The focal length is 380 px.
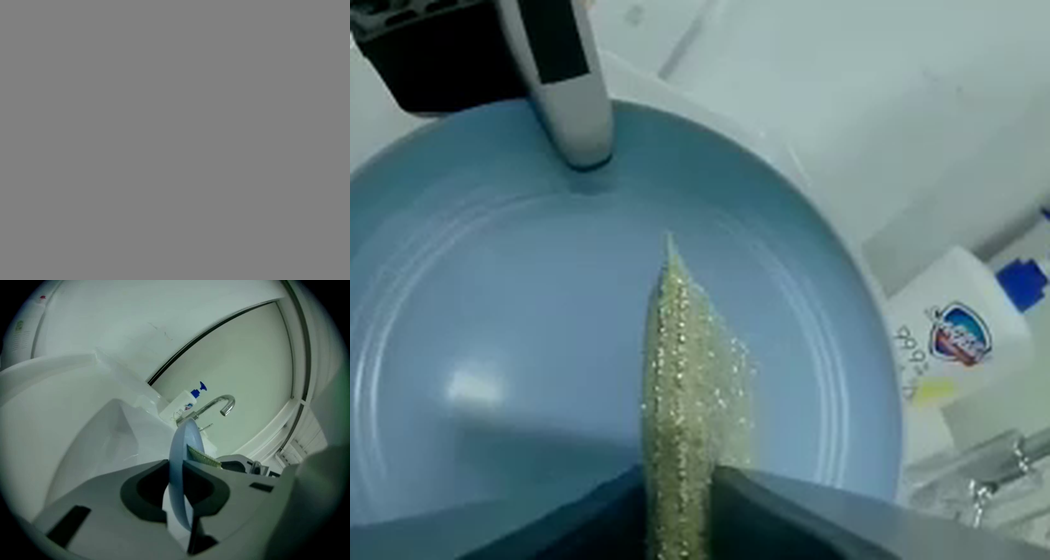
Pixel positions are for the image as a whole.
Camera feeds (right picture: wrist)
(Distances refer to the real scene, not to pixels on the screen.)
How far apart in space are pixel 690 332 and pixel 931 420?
0.299 m

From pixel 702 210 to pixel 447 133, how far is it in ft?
0.362

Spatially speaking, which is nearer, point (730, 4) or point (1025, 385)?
point (1025, 385)

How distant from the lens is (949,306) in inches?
8.62

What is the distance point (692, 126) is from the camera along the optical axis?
167 mm

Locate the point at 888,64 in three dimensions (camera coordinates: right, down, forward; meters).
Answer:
(0.244, -0.277, 0.432)

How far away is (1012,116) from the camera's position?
0.291 m

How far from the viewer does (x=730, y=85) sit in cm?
77.5

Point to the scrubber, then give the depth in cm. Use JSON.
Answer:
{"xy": [684, 462], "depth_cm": 9.3}

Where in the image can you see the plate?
(445, 364)

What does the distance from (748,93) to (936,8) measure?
0.382 m

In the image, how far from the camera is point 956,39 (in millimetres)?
351

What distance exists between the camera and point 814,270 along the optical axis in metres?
0.161

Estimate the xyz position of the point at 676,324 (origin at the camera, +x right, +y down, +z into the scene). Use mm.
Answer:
(-6, 12, 104)

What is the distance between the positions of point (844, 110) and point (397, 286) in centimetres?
52.8

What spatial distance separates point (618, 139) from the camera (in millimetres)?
161

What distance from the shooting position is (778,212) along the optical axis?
0.551ft

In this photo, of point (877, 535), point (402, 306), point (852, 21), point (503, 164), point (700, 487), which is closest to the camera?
point (877, 535)

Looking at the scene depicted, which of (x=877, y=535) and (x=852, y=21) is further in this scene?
(x=852, y=21)
